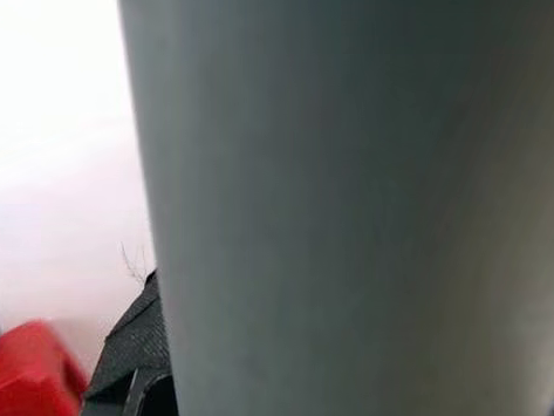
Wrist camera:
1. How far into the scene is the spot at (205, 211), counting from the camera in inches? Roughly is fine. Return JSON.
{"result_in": 2}
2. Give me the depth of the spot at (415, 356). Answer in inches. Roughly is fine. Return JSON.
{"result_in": 2}
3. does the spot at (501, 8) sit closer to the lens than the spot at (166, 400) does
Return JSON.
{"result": true}
